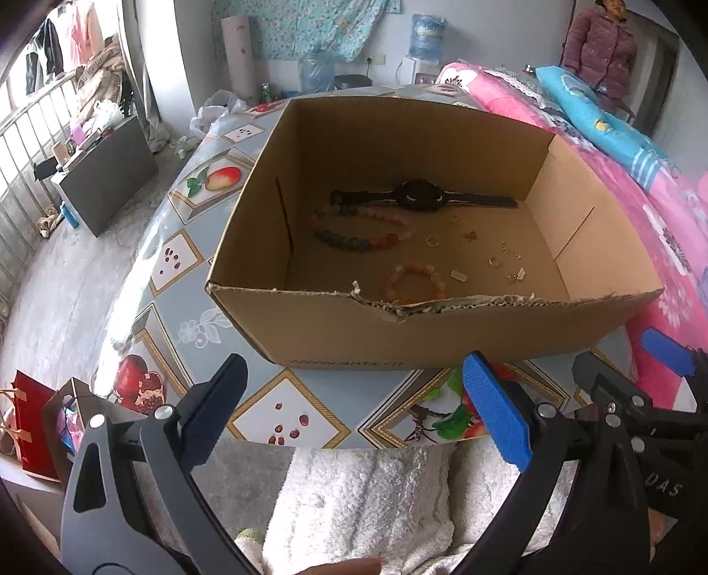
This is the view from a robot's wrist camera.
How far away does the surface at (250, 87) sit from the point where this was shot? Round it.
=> 1.5 meters
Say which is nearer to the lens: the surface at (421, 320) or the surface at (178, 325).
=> the surface at (421, 320)
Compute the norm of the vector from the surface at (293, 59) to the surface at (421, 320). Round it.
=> 2.3 meters
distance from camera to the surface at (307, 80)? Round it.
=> 1.6 meters
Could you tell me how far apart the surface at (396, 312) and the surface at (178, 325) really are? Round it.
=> 0.2 meters
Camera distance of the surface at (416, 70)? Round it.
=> 1.5 meters
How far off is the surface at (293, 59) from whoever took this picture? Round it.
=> 1.5 meters
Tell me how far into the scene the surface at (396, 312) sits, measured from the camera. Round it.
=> 0.1 meters
